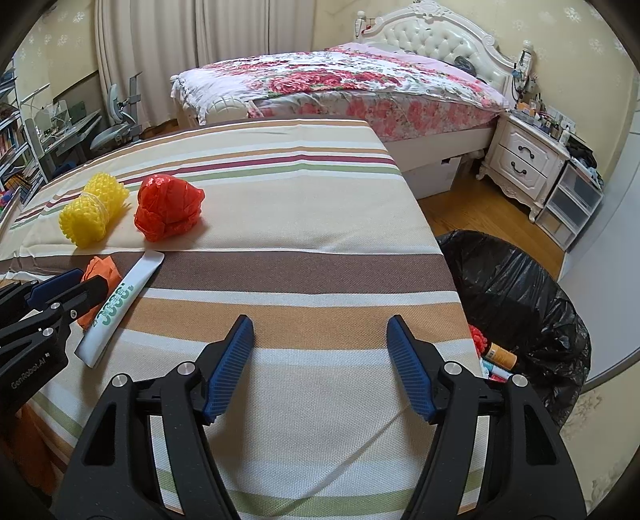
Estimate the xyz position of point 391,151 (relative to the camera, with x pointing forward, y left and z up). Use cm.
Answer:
(82.3, -25.7, 39.2)

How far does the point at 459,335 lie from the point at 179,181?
0.642ft

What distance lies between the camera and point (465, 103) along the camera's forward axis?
82.0cm

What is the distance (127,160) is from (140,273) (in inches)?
10.40

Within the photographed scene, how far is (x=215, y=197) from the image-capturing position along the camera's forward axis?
7.45 inches

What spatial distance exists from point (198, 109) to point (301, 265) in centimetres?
55.9

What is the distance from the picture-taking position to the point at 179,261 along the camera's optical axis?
0.475ft

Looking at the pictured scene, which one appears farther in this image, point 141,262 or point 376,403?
point 141,262

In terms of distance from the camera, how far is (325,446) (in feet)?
0.27

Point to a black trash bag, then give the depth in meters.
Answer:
(512,296), 0.253 meters

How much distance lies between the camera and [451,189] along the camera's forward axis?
132.2 cm

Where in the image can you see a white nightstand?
[524, 164]

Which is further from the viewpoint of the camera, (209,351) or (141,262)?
(141,262)

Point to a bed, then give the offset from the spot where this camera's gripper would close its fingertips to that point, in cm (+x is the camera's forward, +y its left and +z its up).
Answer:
(360,88), offset (44.8, -11.2, 52.0)

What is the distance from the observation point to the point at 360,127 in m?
0.29

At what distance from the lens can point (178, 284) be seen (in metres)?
0.13

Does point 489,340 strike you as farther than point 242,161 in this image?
Yes

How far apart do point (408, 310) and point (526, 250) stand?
142.5 centimetres

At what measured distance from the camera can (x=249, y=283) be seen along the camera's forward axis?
137 mm

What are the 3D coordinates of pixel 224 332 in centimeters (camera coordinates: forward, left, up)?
(11.7, 5.0, -3.8)
